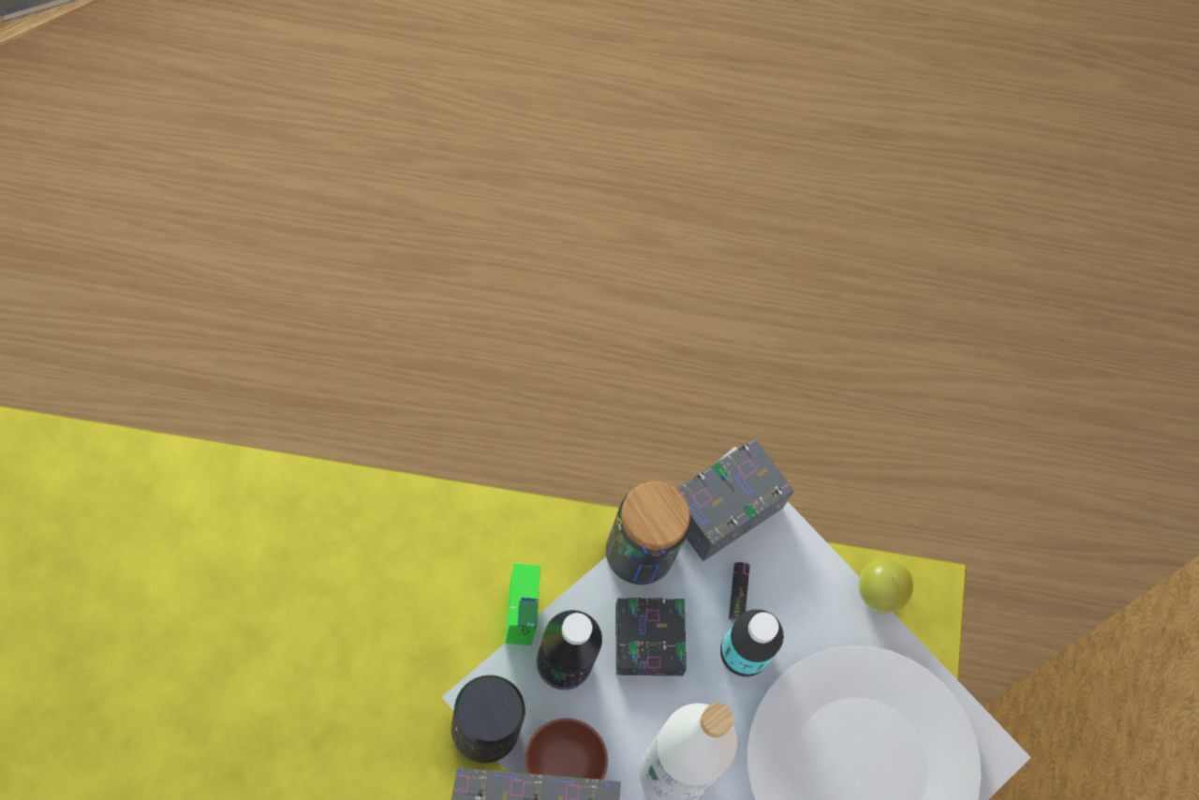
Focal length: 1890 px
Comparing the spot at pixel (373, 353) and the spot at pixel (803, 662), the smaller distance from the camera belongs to the spot at pixel (803, 662).
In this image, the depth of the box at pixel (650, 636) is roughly 2.1 metres.
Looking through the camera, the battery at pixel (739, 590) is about 2.1 metres away.
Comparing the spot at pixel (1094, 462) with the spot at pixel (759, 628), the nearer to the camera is the spot at pixel (759, 628).
